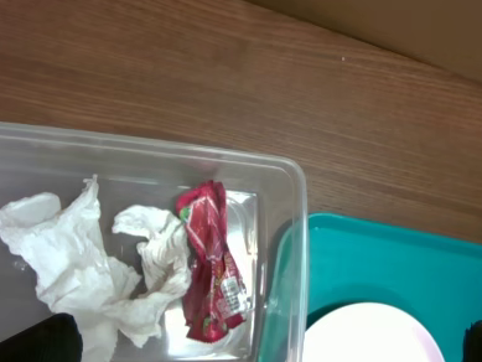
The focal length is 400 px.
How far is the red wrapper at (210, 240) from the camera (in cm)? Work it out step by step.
Real size ≈ 13.3 cm
Opposite edges: (206, 183), (217, 340)
Size in the image = √((217 - 206)² + (340 - 183)²) = 157 px
Distance = focal length × real size / size in the image = 400 × 13.3 / 157 = 33.9 cm
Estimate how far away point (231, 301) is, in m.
0.357
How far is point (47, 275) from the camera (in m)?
0.314
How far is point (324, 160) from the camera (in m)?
0.439
